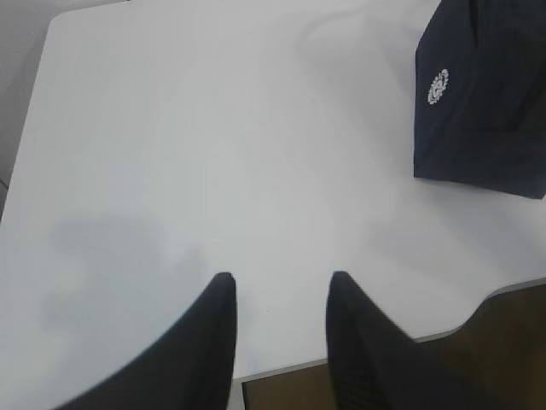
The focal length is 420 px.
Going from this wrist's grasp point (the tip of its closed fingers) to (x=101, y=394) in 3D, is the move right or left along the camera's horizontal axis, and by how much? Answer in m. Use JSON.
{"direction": "left", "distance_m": 0.029}

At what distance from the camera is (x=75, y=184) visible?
1.501 feet

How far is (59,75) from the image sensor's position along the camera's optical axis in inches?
22.98

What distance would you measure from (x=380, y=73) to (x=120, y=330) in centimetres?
41.7

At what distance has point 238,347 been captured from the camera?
336mm

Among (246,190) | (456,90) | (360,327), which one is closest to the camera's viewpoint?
(360,327)

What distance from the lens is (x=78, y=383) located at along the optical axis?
1.074ft

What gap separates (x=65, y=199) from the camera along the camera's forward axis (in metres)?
0.45

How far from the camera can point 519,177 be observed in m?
0.38

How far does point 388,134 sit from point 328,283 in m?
0.19

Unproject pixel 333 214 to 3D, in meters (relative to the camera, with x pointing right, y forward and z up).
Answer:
(0.059, 0.406, -0.023)

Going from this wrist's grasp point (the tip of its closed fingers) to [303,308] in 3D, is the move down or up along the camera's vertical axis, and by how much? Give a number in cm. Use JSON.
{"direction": "down", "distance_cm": 6.2}

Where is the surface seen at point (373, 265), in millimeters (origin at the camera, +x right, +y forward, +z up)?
(88, 369, -65)

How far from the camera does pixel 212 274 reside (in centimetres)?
37.6

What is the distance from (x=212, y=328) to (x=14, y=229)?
42.0cm

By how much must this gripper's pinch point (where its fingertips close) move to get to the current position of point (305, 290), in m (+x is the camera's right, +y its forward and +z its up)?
(0.025, 0.239, -0.050)

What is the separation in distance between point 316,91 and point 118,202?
0.27 metres

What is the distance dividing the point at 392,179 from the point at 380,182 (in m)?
0.01

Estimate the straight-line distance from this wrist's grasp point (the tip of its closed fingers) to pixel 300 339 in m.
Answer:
0.23

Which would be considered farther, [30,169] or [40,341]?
[30,169]

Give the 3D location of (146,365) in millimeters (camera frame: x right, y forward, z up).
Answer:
(-22, 74, -30)

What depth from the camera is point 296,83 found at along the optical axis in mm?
536

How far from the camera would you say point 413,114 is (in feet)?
1.59

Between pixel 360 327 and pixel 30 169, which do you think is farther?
pixel 30 169

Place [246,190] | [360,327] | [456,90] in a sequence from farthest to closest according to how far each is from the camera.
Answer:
[246,190], [456,90], [360,327]

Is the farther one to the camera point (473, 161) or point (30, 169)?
point (30, 169)

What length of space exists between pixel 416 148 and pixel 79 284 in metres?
0.35
